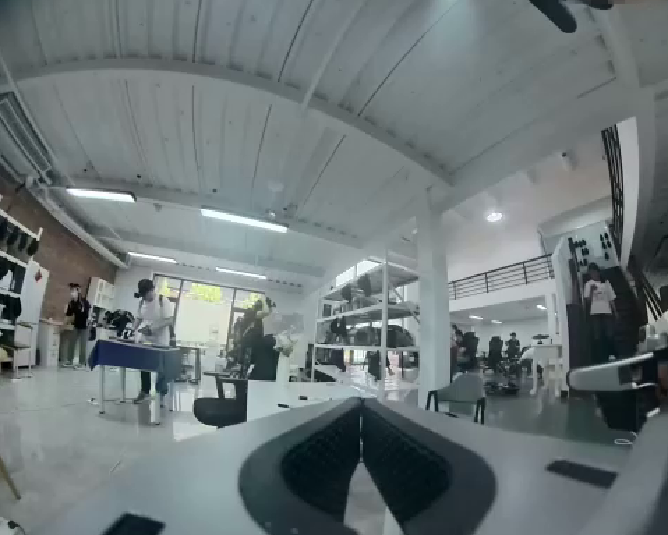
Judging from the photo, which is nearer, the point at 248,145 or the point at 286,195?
the point at 248,145

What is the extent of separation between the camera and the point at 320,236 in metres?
3.48

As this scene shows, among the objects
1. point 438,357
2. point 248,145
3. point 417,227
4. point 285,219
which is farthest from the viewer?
point 285,219

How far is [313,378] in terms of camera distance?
3.16 metres

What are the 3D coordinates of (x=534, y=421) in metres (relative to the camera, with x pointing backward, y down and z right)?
(-1.220, 1.521, 2.036)

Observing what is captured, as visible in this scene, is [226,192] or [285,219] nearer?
[226,192]

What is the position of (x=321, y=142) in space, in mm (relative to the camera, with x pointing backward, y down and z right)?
(-2056, -1280, -147)

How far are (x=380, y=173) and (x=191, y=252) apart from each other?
160.79 inches

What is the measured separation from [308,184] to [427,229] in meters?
1.54

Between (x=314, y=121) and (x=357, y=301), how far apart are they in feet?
6.67

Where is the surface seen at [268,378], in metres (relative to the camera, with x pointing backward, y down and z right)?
(-1.527, 0.873, -0.546)

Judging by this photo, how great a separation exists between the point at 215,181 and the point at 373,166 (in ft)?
6.59

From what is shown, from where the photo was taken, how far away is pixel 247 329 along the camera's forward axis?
2.77m

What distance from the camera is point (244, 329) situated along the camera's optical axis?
2.81 m

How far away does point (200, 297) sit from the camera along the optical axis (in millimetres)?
5040

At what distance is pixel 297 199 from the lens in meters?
2.93

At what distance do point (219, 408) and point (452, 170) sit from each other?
3201mm

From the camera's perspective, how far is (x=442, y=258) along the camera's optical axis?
7.087ft

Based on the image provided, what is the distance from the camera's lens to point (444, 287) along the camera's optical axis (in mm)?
2030

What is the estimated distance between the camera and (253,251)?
457.2 cm

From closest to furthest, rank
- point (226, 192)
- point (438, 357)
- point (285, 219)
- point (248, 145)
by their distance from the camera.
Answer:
1. point (438, 357)
2. point (248, 145)
3. point (226, 192)
4. point (285, 219)

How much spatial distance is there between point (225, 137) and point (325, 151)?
1.06 meters
